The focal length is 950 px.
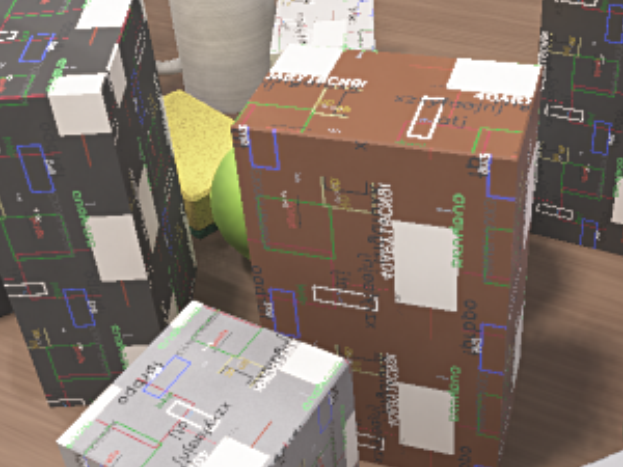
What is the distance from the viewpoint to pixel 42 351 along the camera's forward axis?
0.440 metres

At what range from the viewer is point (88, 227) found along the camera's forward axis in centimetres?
39.4

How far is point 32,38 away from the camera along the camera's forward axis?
391 mm

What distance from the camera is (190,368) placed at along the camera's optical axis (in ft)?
1.033

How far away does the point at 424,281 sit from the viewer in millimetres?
346

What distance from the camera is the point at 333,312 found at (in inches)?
14.61

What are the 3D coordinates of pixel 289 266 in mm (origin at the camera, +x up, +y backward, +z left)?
(-12, -363, 8)

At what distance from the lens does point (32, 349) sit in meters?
0.439

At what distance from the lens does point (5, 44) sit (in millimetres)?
388

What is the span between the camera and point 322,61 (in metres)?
0.359
